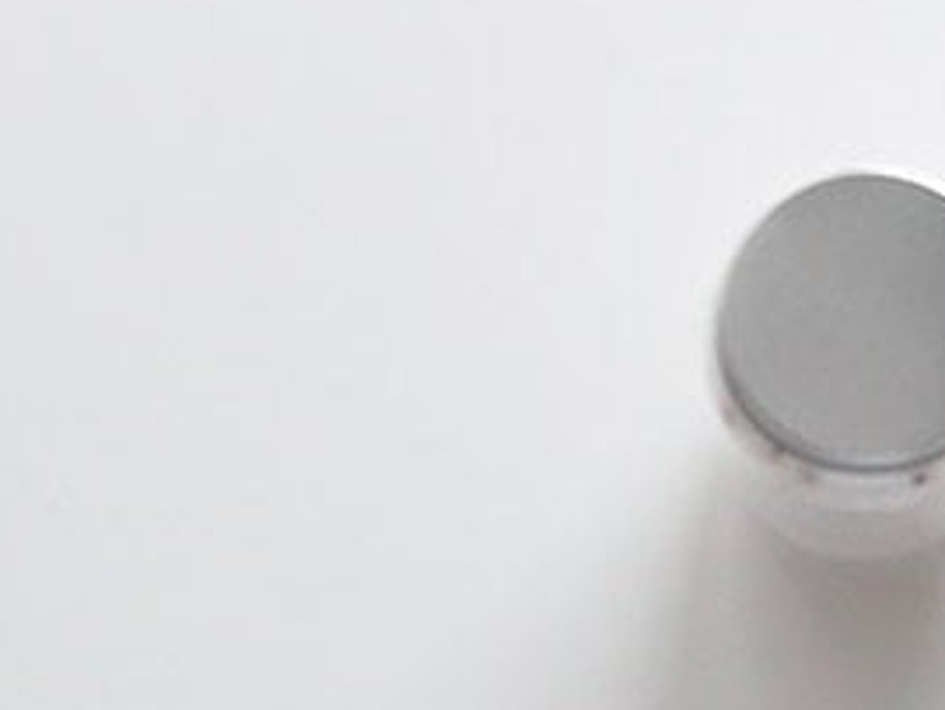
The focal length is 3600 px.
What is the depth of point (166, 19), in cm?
45.0
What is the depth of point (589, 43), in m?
0.446
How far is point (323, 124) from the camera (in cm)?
44.7
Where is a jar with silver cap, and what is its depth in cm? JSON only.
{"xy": [869, 361], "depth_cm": 40.4}
